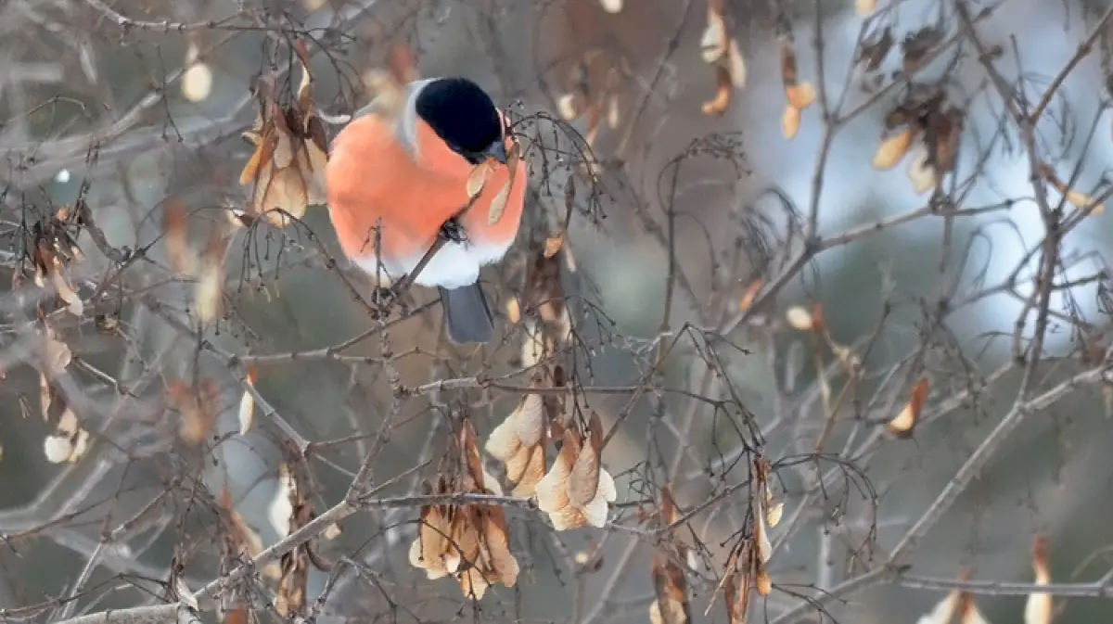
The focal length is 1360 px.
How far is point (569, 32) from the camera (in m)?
0.93
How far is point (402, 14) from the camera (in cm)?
81.3
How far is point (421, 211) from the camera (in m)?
0.65
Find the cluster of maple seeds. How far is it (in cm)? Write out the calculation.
Pixel: (51, 346)
Opposite edges: (56, 210), (60, 462)
Apparent size = sqrt((60 - 56)^2 + (462 - 210)^2) = 252 px
Actual size: about 10.6 cm
Depth = focal length * actual size / apparent size = 1360 * 10.6 / 252 = 57.2 cm
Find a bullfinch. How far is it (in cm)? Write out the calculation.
Pixel: (428, 194)
Opposite edges: (405, 84), (461, 343)
Apparent size = sqrt((461 - 405)^2 + (343 - 84)^2) = 265 px
Actual size: about 12.5 cm
Depth = focal length * actual size / apparent size = 1360 * 12.5 / 265 = 64.2 cm
